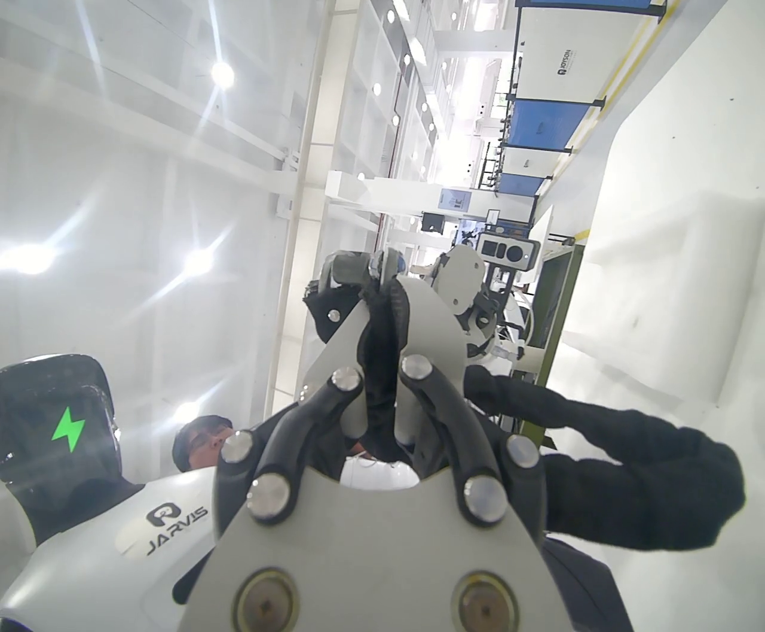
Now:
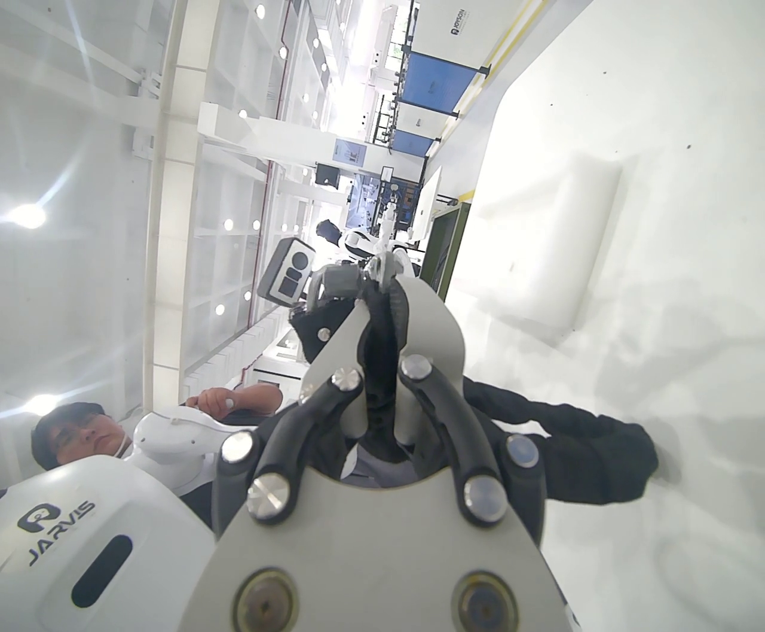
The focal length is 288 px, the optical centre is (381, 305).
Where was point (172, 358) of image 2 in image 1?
[290, 385]
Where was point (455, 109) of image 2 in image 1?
[568, 145]
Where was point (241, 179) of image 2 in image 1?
[357, 230]
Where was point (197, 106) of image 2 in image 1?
[325, 174]
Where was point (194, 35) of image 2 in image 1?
[324, 117]
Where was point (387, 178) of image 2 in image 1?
[493, 221]
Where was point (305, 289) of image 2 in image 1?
hidden
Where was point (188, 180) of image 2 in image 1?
[315, 234]
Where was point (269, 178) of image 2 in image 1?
[380, 228]
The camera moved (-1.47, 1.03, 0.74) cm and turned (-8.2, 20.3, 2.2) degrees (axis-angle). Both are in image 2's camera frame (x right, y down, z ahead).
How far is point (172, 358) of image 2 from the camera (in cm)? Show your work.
Same point in image 1: (290, 385)
Lens distortion: small
Without the rotation = (290, 385) rotated by (8.2, -20.3, -2.2) degrees = (166, 359)
Disparity in x = 166 - 172 = -6 px, too small to triangulate
Estimated depth ≈ 388.4 cm
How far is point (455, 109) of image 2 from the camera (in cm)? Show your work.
Same point in image 1: (568, 145)
Lens distortion: too large to triangulate
Estimated depth ≈ 391.6 cm
